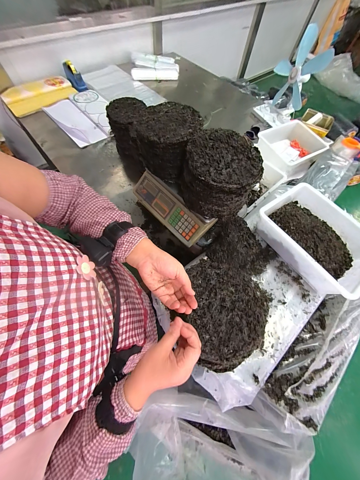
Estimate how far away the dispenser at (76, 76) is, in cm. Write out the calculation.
Edges: (63, 61), (84, 91)
True size ≈ 26.2 cm
Size in pixels = sqrt((84 - 63)^2 + (91 - 61)^2) = 37 px
Focal length ≈ 180 px
Depth = focal length * true size / size in pixels = 180 * 26.2 / 37 = 127.5 cm
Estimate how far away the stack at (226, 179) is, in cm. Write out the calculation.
Edges: (221, 128), (221, 219)
True size ≈ 27.7 cm
Size in pixels = 219 - 128 = 91 px
Depth = focal length * true size / size in pixels = 180 * 27.7 / 91 = 54.8 cm
